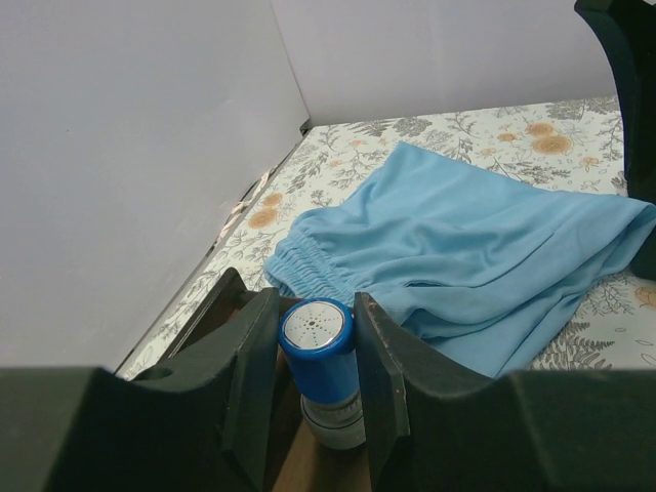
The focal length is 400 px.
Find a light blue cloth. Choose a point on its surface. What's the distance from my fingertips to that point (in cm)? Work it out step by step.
Where the fingertips would meet: pixel (316, 298), depth ~ 14.9 cm
Light blue cloth: pixel (477, 258), depth ~ 33.1 cm
Ahead = object depth - fingertip depth = 33.1 - 14.9 = 18.2 cm
Right of the fingertips ~ 13.1 cm
Down from the fingertips ~ -1.0 cm
Distance = sqrt(ahead**2 + right**2 + down**2) = sqrt(18.2**2 + 13.1**2 + (-1.0)**2) = 22.4 cm
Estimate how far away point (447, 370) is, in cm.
7.6
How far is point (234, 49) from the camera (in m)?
0.563
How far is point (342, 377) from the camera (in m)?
0.139
